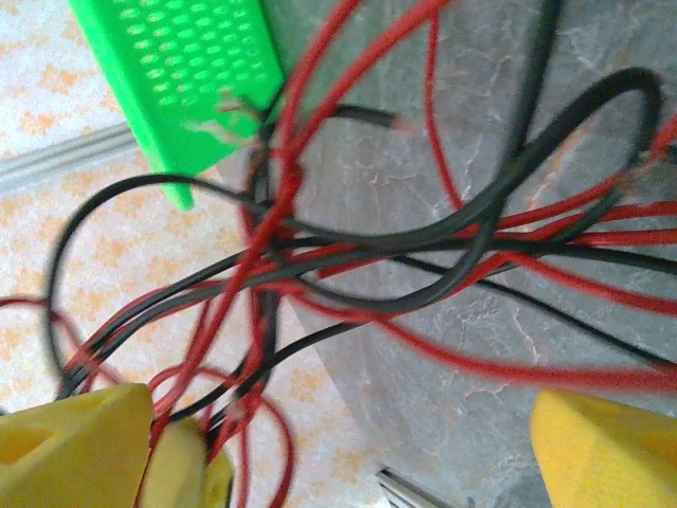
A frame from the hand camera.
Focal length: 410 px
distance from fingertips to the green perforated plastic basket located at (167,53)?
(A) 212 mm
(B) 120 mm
(A) 212 mm

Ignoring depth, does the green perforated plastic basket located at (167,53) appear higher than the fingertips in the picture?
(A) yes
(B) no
(A) yes

